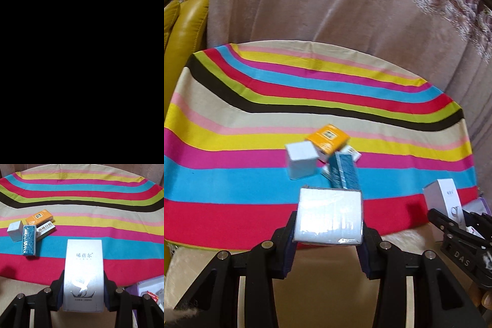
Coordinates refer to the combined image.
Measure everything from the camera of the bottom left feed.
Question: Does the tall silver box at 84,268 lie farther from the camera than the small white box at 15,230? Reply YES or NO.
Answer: NO

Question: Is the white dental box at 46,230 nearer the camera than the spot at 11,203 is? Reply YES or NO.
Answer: YES

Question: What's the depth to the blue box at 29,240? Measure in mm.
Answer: Looks like 181mm.

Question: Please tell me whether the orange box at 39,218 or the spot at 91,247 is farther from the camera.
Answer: The orange box at 39,218.

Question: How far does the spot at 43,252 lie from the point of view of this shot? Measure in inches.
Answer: I'd estimate 8.2in.

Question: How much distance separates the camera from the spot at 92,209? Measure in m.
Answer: About 0.329m.

